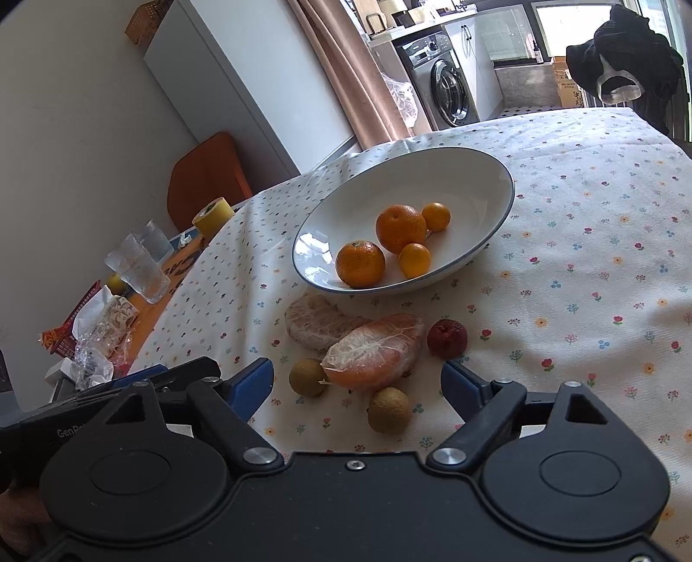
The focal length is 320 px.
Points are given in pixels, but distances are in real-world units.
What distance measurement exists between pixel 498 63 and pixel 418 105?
1397 mm

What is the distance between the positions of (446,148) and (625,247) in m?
0.204

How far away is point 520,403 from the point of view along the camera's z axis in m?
0.075

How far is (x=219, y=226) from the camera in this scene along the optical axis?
0.565 m

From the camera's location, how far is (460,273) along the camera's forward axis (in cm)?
23.8

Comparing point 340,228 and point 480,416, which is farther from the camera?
point 340,228

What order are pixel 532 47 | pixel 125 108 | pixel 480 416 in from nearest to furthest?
pixel 480 416, pixel 125 108, pixel 532 47

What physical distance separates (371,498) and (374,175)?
1.120 ft

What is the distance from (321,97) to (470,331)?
113.1cm

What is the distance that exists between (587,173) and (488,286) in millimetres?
175

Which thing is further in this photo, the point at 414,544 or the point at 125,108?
the point at 125,108

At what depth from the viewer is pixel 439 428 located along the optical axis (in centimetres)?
16.3

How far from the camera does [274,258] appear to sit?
381mm

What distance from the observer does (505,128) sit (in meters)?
0.378

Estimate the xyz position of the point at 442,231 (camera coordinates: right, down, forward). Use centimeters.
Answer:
(7.6, -4.7, 27.1)

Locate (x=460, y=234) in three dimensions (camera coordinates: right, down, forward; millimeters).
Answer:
(88, -42, 258)

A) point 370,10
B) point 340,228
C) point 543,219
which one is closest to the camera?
point 543,219

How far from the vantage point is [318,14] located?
0.891 metres

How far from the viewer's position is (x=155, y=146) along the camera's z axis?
1097mm

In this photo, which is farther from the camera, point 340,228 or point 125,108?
point 125,108

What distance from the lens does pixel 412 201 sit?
1.055 feet

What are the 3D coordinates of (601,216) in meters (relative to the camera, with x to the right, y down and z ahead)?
(0.201, -0.056, 0.203)

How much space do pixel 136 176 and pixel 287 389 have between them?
1316 millimetres
